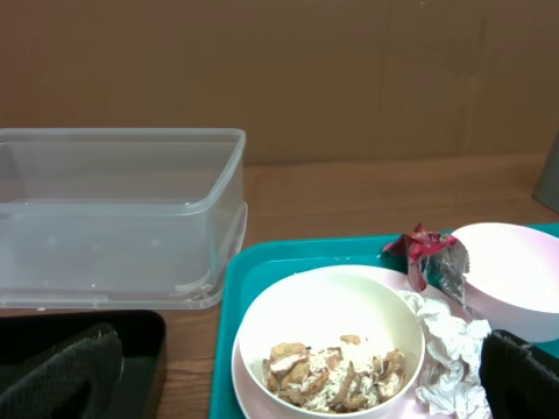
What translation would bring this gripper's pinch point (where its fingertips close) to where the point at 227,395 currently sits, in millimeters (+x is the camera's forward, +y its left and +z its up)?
(161, 40, -91)

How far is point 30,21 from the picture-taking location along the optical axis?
0.517 m

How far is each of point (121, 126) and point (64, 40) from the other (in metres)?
0.132

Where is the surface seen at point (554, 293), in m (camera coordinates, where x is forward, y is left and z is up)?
(0.317, -0.243, -0.075)

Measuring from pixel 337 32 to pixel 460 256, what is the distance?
396mm

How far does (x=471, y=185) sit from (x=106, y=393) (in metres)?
0.552

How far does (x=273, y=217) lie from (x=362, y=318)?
21.3 cm

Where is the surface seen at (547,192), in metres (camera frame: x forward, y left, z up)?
(0.474, -0.353, 0.022)

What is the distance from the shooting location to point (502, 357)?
8.3cm

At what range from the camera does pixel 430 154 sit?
63.3 cm

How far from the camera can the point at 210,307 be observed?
1.130 ft

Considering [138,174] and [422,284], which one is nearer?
[422,284]

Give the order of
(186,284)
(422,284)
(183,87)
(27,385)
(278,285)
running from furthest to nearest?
(183,87) → (186,284) → (278,285) → (422,284) → (27,385)

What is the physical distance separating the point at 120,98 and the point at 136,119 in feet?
0.119

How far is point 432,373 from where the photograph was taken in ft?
0.769

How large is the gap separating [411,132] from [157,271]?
1.513 ft

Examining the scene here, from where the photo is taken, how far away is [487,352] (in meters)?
0.091

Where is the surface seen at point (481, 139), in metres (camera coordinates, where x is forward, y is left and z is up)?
(0.621, -0.343, 0.120)

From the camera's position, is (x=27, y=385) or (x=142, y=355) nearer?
(x=27, y=385)

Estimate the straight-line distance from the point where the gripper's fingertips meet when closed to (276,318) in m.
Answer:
0.215

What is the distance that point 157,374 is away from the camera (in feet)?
0.838

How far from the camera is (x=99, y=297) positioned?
35.7 centimetres

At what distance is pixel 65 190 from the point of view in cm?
51.4

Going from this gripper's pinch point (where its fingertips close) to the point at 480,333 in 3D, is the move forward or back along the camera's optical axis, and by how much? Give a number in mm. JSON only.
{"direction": "forward", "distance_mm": 140}

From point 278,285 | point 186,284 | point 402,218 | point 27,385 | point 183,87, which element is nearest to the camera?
point 27,385

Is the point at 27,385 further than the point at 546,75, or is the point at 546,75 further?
the point at 546,75

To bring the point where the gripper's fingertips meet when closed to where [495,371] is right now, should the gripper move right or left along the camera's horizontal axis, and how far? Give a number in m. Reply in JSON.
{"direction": "right", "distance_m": 0.046}
